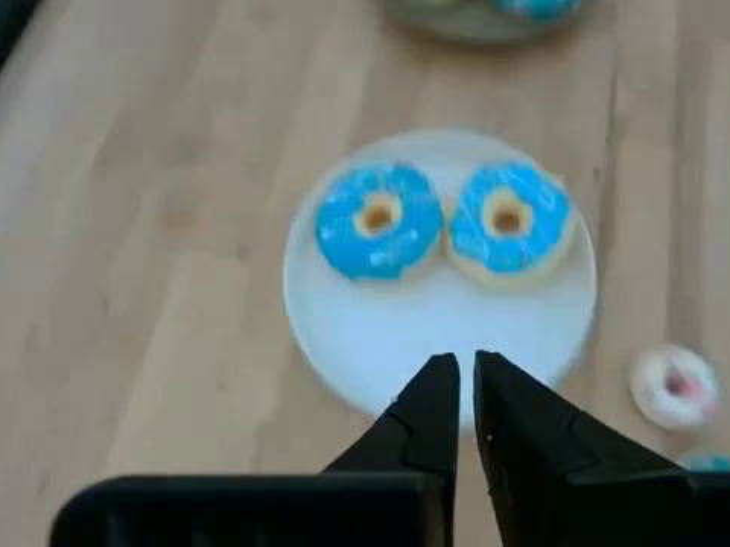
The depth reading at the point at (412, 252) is 29.7 cm.
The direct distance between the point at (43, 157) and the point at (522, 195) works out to 36.2 cm.
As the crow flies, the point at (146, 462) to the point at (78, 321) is 11.1 cm.
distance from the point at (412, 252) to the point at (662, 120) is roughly 22.9 cm
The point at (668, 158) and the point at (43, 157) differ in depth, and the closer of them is the point at (668, 158).
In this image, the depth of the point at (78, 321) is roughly 35.6 cm.
